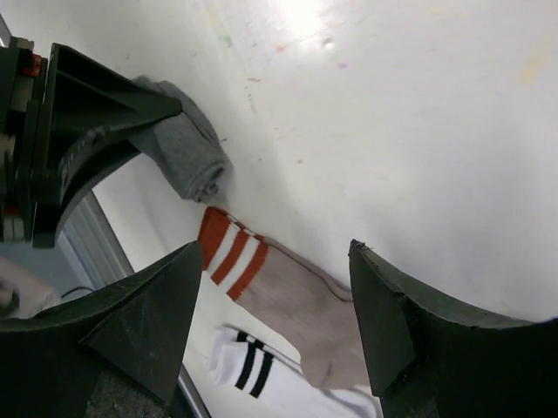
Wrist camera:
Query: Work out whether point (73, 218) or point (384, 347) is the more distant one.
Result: point (73, 218)
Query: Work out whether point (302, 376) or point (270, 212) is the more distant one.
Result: point (302, 376)
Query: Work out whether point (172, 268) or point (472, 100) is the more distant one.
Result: point (472, 100)
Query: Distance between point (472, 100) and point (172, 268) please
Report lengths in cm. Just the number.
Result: 17.2
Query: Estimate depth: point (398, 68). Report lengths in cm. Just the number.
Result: 19.1
